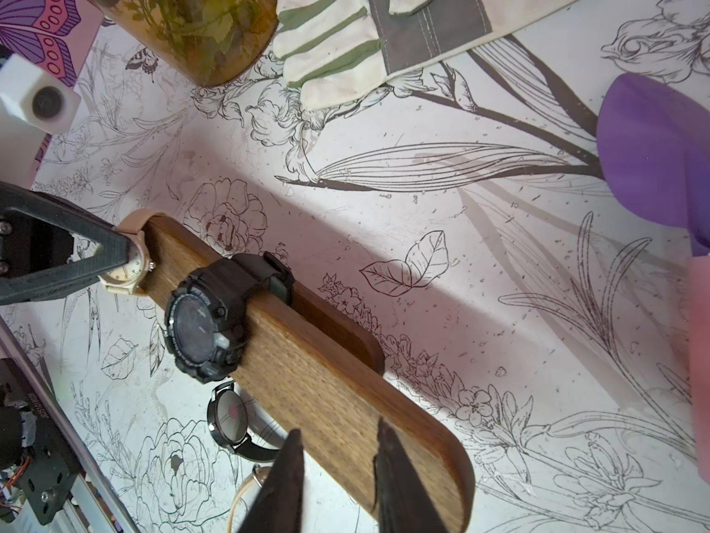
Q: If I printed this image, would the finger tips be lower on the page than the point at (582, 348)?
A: Yes.
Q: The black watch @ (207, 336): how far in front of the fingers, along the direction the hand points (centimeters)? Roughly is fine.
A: 7 cm.
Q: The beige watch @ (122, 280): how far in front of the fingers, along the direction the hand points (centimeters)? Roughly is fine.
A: 11 cm.
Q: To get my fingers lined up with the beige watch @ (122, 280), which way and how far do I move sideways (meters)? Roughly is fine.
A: 0.14 m to the left.
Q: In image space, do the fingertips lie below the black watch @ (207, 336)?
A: Yes.
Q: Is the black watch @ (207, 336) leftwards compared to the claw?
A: Yes.
